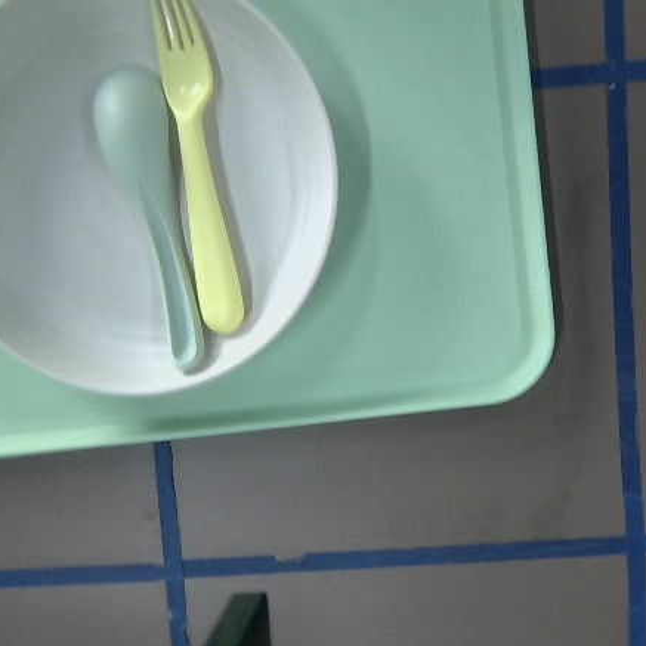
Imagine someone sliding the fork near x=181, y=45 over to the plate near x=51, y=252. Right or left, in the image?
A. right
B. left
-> B. left
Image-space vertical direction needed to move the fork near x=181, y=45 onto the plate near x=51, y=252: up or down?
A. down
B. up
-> A. down
